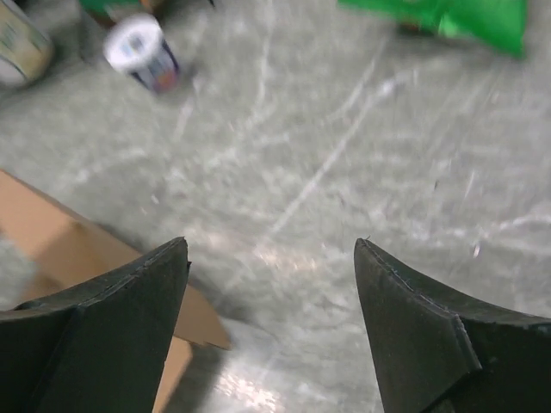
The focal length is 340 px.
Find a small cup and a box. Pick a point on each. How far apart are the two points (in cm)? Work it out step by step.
Small cup: pixel (136, 51), depth ~ 38.5 cm
Box: pixel (31, 214), depth ~ 19.8 cm
Offset across the image ~ 18.3 cm
Depth offset = 38.5 - 19.8 = 18.7 cm
Total distance = sqrt(offset across the image**2 + depth offset**2) = sqrt(18.3**2 + 18.7**2) = 26.2 cm
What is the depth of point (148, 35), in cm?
38.9
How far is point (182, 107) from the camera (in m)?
0.425
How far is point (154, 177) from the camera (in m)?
0.398
